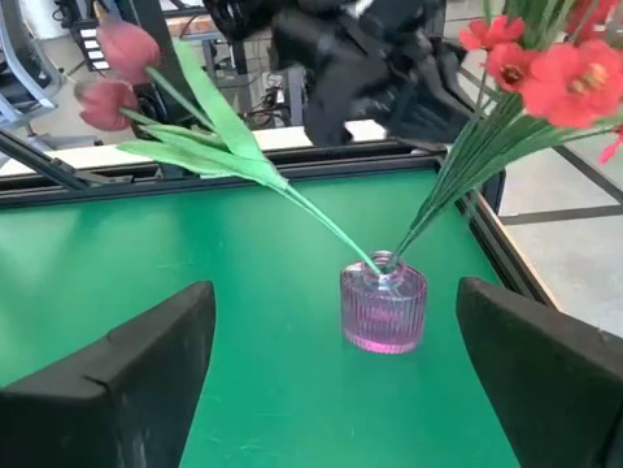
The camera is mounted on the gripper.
(1) Okay, the little pink vase at 383,308 versus the point at 597,306: which one's closer to the camera?
a. the little pink vase at 383,308
b. the point at 597,306
Solution: a
(2) I need to know: is the point at 122,215 nearer the camera than the point at 586,407 is?
a. No
b. Yes
Solution: a
(3) Which is nearest the camera out of the point at 17,277 and the point at 571,303?
a. the point at 571,303
b. the point at 17,277
Solution: b
(4) please estimate depth for the point at 558,239
a. 82.3 centimetres
b. 180.4 centimetres
c. 17.1 centimetres
d. 37.5 centimetres
Solution: b
(5) I want to know how far the point at 268,196 is from the camera.
a. 136.7 centimetres
b. 88.4 centimetres
c. 211.5 centimetres
d. 57.2 centimetres
Solution: d
(6) How far would I have to move to get from the little pink vase at 383,308 to the point at 597,306 in a straight line?
a. 152.7 centimetres
b. 108.8 centimetres
Solution: a
